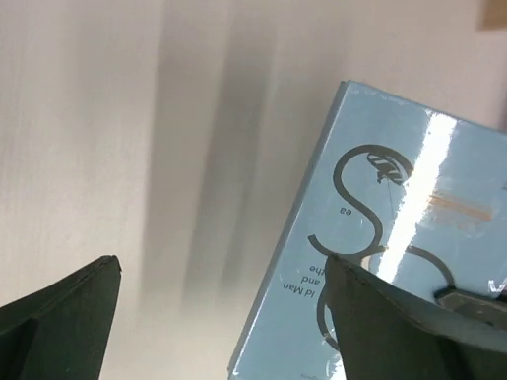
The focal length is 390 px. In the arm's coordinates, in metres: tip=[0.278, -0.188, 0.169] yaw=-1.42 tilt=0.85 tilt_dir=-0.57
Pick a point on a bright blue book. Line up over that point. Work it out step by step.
Bright blue book: at (413, 190)
Spot straight below the gripper: (89, 196)
Gap right in the picture ≈ 0.154 m
Gap up in the picture ≈ 0.009 m
Picture right, in the arm's axes = (cos(yaw), sin(yaw)) = (cos(-1.42), sin(-1.42)) = (0.150, -0.989)
Picture up, in the arm's axes = (-sin(yaw), cos(yaw)) = (0.989, 0.150)
Move = gap right · picture right + gap up · picture up = 0.154 · (0.150, -0.989) + 0.009 · (0.989, 0.150) = (0.032, -0.151) m
Target = tip + move = (0.278, -0.188) + (0.032, -0.151) = (0.310, -0.339) m
Length of the move = √(0.032² + (-0.151)²) = 0.154 m
Already lined up (within 0.02 m)? 0.154 ≥ 0.02, so no
